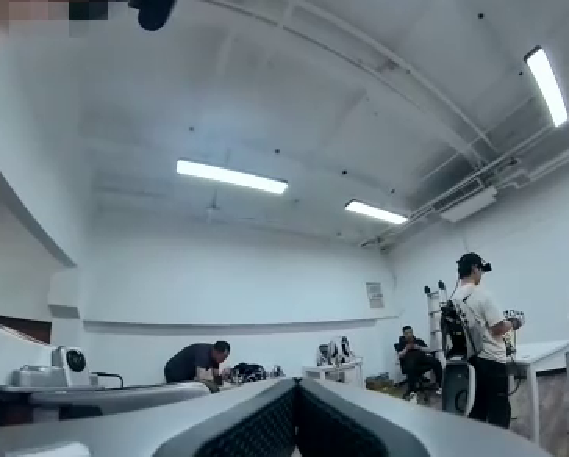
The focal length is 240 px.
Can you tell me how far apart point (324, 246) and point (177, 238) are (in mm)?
2311

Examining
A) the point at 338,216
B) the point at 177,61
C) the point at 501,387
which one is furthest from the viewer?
the point at 338,216

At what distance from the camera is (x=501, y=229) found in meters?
2.606

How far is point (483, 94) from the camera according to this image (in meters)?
2.012

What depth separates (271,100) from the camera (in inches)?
86.89

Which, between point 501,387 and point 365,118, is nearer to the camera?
point 501,387

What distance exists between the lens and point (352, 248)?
165.01 inches

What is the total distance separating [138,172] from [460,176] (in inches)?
177.32

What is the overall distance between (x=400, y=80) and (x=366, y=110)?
46.0 centimetres

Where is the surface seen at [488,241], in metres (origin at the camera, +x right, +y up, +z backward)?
(2.960, -0.098, -2.752)

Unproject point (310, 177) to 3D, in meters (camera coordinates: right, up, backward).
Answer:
(0.338, 0.684, -3.147)

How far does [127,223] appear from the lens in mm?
2908

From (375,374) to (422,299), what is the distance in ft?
5.037

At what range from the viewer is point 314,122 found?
2.452 meters

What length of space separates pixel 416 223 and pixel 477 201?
4.167 ft

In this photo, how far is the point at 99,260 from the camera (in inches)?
101.43

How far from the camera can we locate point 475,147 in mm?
2594

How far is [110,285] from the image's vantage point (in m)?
2.516

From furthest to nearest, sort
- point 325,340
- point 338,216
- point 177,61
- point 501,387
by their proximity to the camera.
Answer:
point 338,216 → point 325,340 → point 177,61 → point 501,387

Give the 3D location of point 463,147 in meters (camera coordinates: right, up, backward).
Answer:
(2.214, 1.090, -2.493)

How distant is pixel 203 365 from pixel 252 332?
895 mm

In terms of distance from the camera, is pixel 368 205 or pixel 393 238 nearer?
pixel 368 205
